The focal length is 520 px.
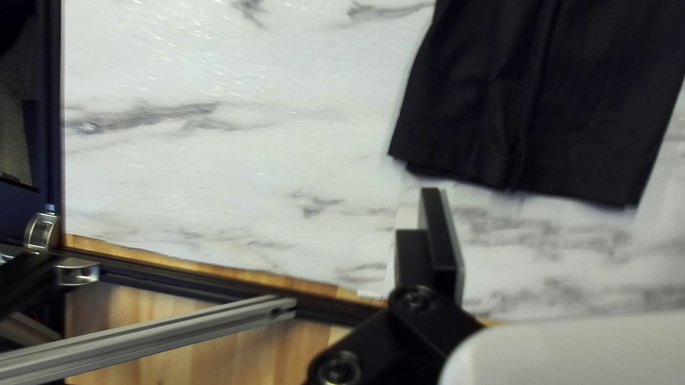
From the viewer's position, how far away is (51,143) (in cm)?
49.0

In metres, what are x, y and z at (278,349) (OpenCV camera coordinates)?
(-0.063, 0.158, 0.520)

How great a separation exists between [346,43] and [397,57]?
0.142ft

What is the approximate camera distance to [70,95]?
0.468 m

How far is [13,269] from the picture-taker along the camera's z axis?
1.526ft

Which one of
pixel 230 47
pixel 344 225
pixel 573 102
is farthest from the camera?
pixel 344 225

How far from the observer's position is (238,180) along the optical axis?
1.538 feet

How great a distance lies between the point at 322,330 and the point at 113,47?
1.043 feet

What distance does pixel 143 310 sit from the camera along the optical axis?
526mm

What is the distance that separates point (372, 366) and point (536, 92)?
353 millimetres

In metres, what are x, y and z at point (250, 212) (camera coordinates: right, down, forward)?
(-0.083, 0.018, 0.476)

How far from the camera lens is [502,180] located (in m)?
0.405

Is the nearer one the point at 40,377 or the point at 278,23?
the point at 40,377

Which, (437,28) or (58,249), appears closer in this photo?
(437,28)

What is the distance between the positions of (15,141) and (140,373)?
1202 millimetres

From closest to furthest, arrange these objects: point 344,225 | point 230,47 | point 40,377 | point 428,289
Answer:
1. point 428,289
2. point 40,377
3. point 230,47
4. point 344,225

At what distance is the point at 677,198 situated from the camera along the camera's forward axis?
1.387 ft

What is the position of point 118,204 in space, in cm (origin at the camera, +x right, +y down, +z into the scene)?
(-20.7, 1.2, 49.0)

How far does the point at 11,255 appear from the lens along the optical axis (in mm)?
489

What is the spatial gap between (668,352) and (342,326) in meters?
0.429

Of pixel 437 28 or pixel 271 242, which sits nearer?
pixel 437 28

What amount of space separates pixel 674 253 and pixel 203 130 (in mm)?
426

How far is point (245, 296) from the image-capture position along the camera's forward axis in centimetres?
49.2
